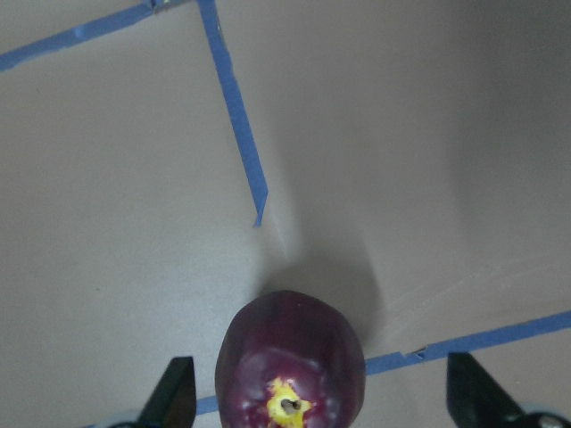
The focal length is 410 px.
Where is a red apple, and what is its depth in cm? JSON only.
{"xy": [290, 365], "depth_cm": 18.5}
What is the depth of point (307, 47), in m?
0.235
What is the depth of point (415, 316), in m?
0.243
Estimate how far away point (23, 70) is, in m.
0.249
